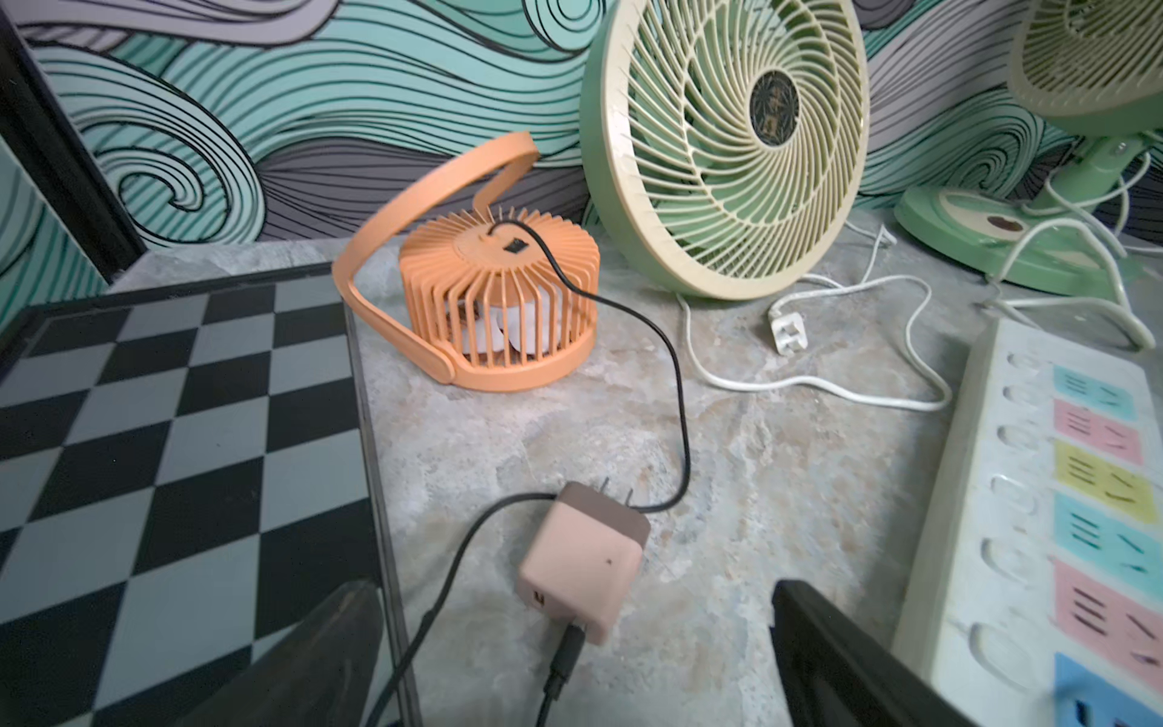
- Estimate where the plug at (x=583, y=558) is relative to the camera in 3D, returning x, y, z in cm with axes x right, y down, z forward.
= (0.3, 6.8, 15.4)
- Provide the 3D position vector of the orange fan in the camera's frame, axes x right, y down, z forward, in cm.
= (-4.0, -1.9, 22.3)
